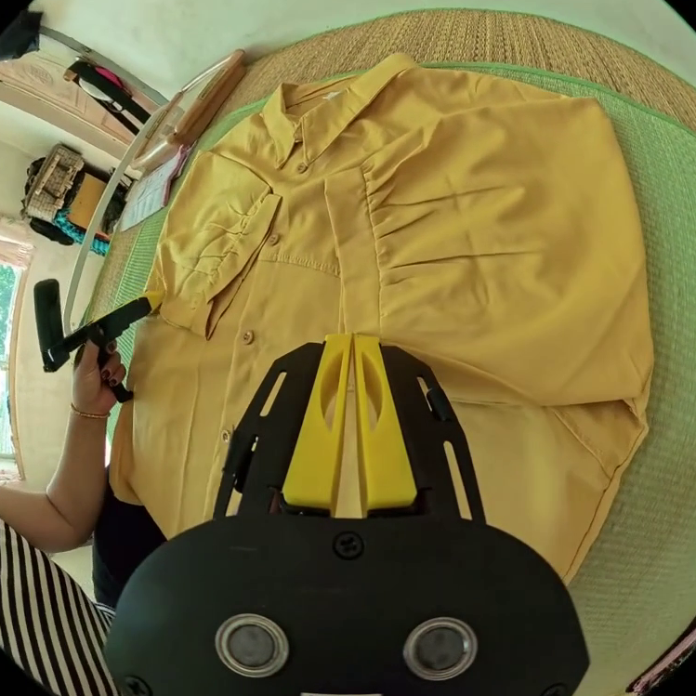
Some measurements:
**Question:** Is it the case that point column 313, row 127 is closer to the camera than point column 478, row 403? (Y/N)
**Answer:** N.

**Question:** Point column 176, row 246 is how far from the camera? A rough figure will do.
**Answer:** 42 cm.

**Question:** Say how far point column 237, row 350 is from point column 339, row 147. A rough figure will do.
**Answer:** 31 cm.

